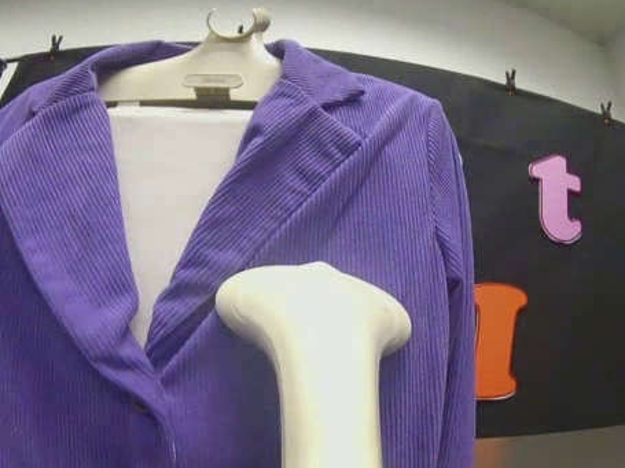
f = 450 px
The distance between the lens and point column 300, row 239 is 293 mm.
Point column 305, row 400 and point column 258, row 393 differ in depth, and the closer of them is point column 305, row 400.
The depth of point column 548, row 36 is 2045 mm.
